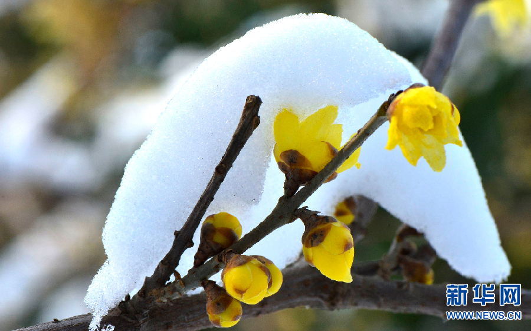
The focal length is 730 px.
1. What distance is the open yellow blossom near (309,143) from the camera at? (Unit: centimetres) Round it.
Around 17cm.
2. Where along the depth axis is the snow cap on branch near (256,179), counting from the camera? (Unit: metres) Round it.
Around 0.18m.
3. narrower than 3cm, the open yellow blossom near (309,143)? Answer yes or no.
Yes.
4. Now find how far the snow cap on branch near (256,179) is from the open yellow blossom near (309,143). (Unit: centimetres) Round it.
Around 2cm.
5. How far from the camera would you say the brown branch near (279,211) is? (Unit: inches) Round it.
Around 7in.
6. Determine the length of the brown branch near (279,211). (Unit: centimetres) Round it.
Around 7cm.
